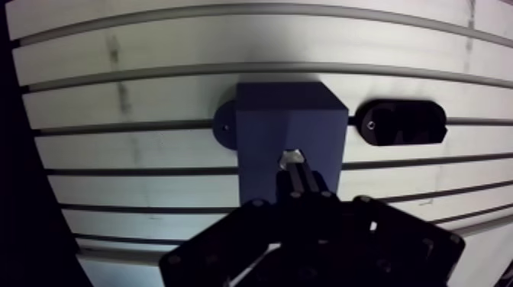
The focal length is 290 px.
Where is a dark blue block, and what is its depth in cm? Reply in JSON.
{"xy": [291, 114], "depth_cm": 18.5}
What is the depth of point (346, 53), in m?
0.234
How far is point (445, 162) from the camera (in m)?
0.291
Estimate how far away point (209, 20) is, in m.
0.220
